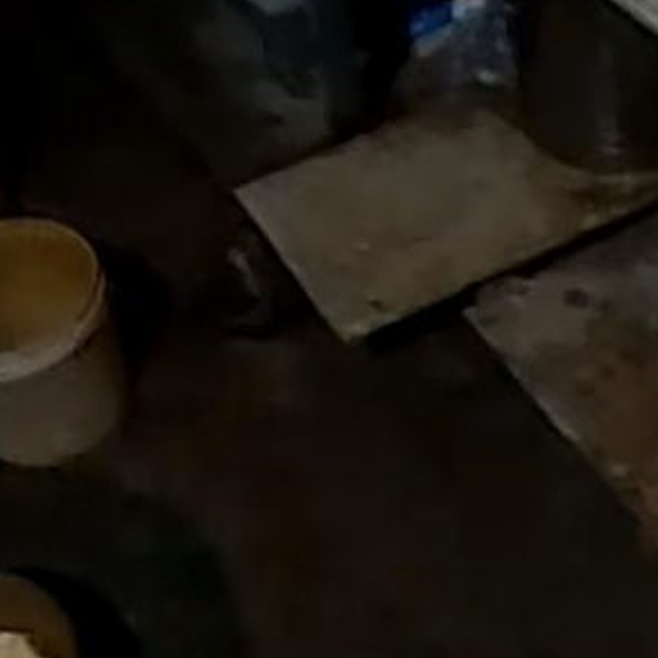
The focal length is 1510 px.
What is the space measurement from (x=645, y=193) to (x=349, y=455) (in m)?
0.510

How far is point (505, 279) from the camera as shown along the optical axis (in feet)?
6.115

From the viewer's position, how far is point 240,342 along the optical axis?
1888 mm

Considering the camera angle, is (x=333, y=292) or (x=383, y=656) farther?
(x=333, y=292)

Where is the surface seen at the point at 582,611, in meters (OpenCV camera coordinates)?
(0.271, 0.303, 1.596)

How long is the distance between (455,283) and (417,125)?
258mm

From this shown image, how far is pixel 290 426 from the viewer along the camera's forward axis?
1.845 metres

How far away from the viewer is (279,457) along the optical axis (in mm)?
1834

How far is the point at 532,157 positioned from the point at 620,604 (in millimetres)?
646

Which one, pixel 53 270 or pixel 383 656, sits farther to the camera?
pixel 53 270

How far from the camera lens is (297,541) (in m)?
1.816

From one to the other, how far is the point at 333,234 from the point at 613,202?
366 millimetres

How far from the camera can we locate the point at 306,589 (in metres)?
1.648

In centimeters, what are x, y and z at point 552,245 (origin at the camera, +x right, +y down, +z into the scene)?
(28.3, -10.6, 189.8)

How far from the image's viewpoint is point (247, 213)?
1.984 meters

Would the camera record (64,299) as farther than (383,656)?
Yes

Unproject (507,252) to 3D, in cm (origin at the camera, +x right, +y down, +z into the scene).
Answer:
(22.4, -9.7, 189.0)

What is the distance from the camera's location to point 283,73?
2.148m

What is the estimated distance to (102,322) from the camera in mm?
1817

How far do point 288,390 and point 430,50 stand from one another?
0.580m

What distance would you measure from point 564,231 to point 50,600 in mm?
785
